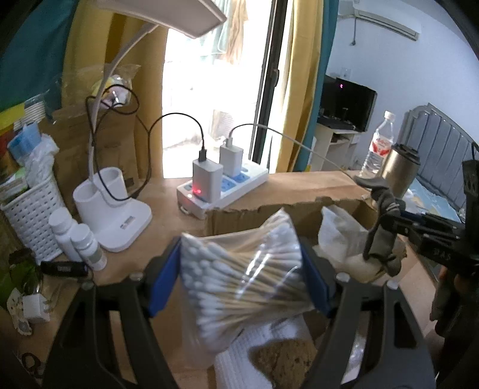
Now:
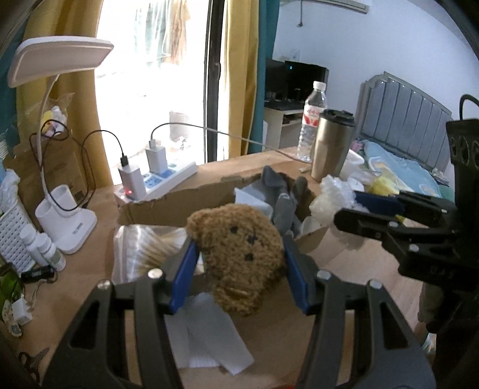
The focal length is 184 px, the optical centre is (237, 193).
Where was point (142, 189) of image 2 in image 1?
[218, 192]
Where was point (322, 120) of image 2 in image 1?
[393, 152]
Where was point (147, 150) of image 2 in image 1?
[222, 147]
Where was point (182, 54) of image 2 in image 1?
[237, 54]
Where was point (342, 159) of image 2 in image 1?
[403, 193]
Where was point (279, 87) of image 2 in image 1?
[327, 104]
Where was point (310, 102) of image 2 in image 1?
[380, 131]
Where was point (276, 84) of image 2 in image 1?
[326, 100]
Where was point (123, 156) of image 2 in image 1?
[203, 149]
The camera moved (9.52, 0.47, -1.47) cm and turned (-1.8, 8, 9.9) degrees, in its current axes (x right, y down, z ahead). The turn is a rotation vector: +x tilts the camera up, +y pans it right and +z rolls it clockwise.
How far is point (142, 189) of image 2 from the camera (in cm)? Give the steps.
In image 1: (218, 192)
Lens distortion: too large to triangulate
Estimated depth ≈ 28.8 cm
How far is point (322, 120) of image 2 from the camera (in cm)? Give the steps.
In image 1: (393, 152)
Lens distortion: too large to triangulate
Estimated depth ≈ 33.0 cm
